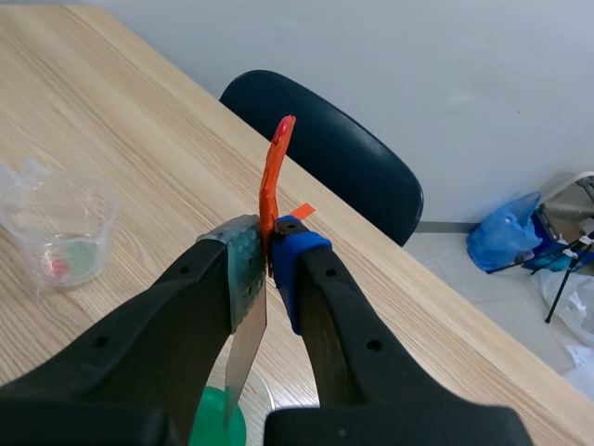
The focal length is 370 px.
1. Is the point at (437, 111) at less than 60 centimeters from the camera? Reply YES or NO.
NO
2. the depth at the point at (95, 208)? A rough figure will do.
38 centimeters
3. What is the depth value of the point at (526, 343)? A rough figure will do.
161 centimeters
4. how far between the point at (280, 28) and the point at (526, 343)
A rough figure will do.
164 centimeters
5. What's the depth to the point at (468, 94)? A rough figure will do.
119 centimeters
